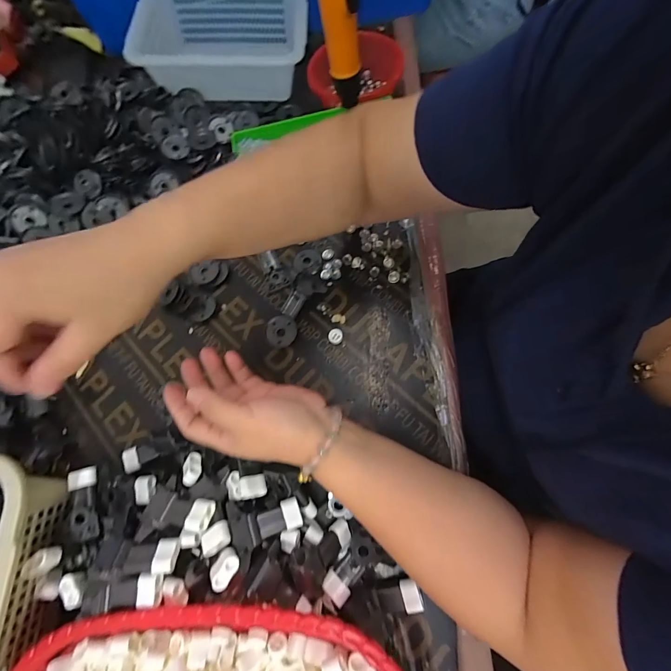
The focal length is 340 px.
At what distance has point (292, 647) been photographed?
28.3 cm

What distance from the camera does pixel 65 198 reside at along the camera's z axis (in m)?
0.468

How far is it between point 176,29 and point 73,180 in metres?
0.323

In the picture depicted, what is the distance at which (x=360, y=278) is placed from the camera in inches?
18.02

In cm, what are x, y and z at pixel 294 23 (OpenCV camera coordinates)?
(-6.9, -52.5, 57.7)

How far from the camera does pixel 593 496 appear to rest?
0.237 meters

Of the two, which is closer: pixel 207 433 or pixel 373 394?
pixel 207 433

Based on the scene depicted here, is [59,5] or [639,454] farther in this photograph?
[59,5]

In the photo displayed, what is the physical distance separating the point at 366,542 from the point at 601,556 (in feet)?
0.610

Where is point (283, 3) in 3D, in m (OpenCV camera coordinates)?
(-0.084, -0.539, 0.557)

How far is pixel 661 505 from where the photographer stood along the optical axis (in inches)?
7.40

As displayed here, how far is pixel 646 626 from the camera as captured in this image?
0.637ft

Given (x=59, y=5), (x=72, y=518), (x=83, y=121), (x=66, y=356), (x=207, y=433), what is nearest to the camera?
(x=66, y=356)

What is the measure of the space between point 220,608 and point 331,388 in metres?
0.225

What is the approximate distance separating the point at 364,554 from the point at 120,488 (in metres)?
0.263

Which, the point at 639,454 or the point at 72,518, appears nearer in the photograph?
the point at 639,454

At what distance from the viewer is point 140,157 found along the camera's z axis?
0.503 meters

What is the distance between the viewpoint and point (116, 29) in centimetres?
63.1

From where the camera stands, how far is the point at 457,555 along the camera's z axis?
0.907 ft

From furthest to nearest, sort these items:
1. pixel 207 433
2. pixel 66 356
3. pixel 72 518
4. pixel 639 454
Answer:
pixel 72 518 > pixel 207 433 > pixel 66 356 > pixel 639 454

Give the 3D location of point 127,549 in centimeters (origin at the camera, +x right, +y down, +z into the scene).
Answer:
(-18.2, 18.7, 30.0)

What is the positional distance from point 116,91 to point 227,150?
17.7 centimetres

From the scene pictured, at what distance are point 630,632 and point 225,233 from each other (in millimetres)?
371
